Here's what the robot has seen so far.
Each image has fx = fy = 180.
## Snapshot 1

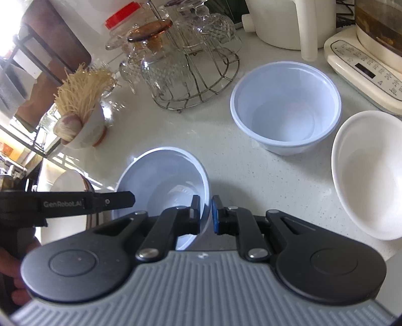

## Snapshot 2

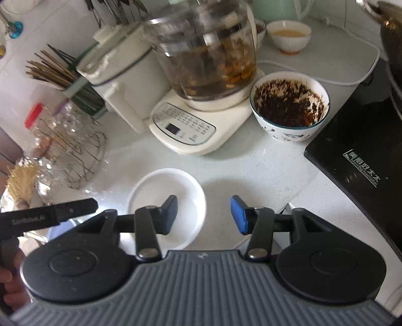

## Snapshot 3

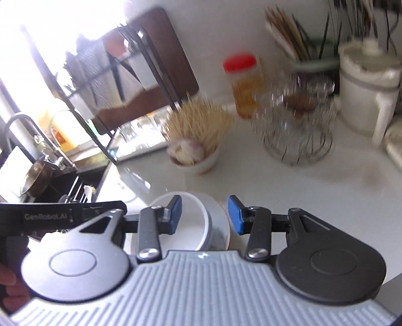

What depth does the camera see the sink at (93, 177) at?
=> 68.4cm
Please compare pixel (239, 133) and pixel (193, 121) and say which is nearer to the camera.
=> pixel (193, 121)
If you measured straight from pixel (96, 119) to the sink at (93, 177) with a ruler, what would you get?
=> 27.6cm
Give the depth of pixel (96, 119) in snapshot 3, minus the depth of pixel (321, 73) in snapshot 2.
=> 22.5cm
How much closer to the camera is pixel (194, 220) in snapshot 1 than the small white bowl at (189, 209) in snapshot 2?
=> 17.4cm
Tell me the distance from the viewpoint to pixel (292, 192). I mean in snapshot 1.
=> 17.2cm
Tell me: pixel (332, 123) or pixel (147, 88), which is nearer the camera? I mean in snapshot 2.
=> pixel (332, 123)
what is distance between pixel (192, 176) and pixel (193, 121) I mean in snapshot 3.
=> 13.0cm
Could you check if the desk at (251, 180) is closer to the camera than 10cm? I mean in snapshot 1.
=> no
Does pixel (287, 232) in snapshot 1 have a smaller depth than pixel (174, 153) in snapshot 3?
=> yes
